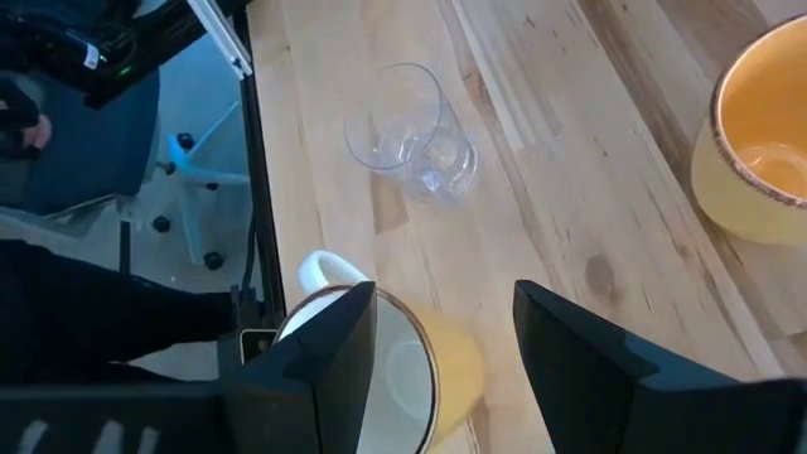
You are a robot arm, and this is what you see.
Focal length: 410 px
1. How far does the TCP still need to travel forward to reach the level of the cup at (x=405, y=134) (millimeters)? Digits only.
262
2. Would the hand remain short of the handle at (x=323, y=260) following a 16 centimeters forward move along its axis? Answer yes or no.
No.
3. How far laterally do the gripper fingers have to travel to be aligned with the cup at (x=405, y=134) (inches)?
0.6 to the left
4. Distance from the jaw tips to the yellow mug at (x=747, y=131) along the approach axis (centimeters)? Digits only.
13.4
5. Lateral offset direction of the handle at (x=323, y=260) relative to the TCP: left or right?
left
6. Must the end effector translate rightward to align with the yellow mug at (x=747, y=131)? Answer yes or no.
Yes.
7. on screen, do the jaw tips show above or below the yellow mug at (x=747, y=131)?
Below.
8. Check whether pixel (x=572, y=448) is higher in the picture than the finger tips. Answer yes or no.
No.
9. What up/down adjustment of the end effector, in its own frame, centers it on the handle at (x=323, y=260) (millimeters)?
46 down
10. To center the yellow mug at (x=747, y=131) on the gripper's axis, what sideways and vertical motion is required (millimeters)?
176 to the right / 26 up
